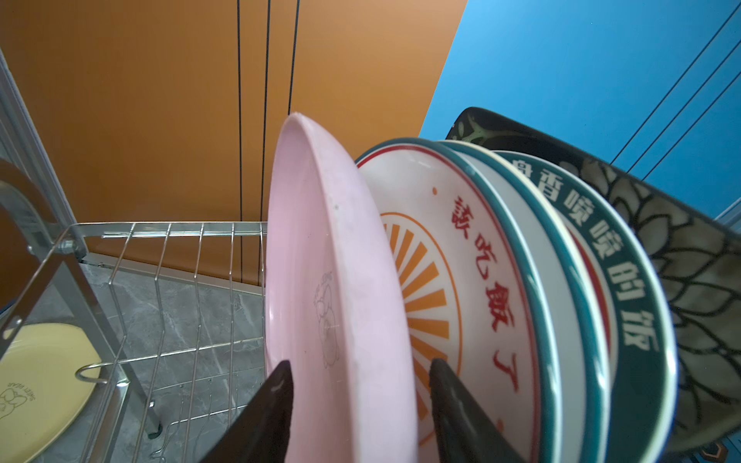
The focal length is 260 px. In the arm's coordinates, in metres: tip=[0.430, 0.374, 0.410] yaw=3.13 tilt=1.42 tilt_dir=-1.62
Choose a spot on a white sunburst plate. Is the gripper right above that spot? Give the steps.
White sunburst plate: pixel (441, 281)
Where the gripper would land: (358, 372)
Offset right in the image ≈ 0.037 m
Offset up in the image ≈ 0.036 m
Image right, in the arm's axes = (cos(yaw), sin(yaw)) = (cos(3.13), sin(3.13)) = (-1.000, 0.012)
Image up, in the arm's axes = (-sin(yaw), cos(yaw)) = (-0.012, -1.000)
Move = offset right × image right + offset up × image up = 0.037 × (-1.000, 0.012) + 0.036 × (-0.012, -1.000) = (-0.037, -0.036) m
Target = tip + move = (0.430, 0.374) + (-0.037, -0.036) = (0.393, 0.338) m
Distance to move = √((-0.037)² + (-0.036)²) = 0.052 m
Lined up (within 0.02 m)? 0.052 ≥ 0.02, so no
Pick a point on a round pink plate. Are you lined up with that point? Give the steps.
Round pink plate: pixel (340, 281)
Where the gripper would land: (358, 372)
Offset right in the image ≈ -0.015 m
Offset up in the image ≈ -0.003 m
Image right, in the arm's axes = (cos(yaw), sin(yaw)) = (cos(3.13), sin(3.13)) = (-1.000, 0.012)
Image up, in the arm's axes = (-sin(yaw), cos(yaw)) = (-0.012, -1.000)
Move = offset right × image right + offset up × image up = -0.015 × (-1.000, 0.012) + (-0.003) × (-0.012, -1.000) = (0.015, 0.003) m
Target = tip + move = (0.430, 0.374) + (0.015, 0.003) = (0.445, 0.377) m
Distance to move = √(0.015² + 0.003²) = 0.015 m
Lined up (within 0.02 m)? 0.015 < 0.02, so yes
